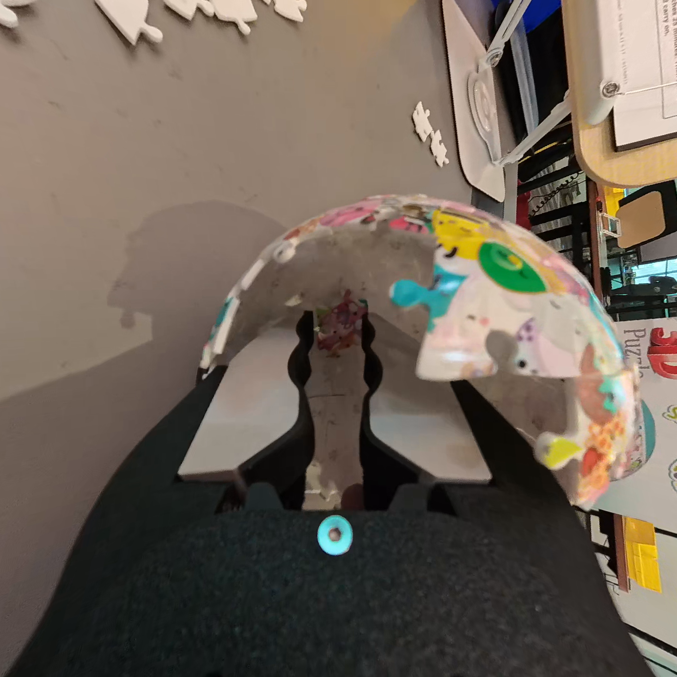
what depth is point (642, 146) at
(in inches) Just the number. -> 9.7
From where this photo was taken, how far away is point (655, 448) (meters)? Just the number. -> 0.260
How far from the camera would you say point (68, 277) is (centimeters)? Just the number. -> 9.8
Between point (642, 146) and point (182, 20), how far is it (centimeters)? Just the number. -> 35.5
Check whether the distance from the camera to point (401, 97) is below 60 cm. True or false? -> true
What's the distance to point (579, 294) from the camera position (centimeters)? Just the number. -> 5.7
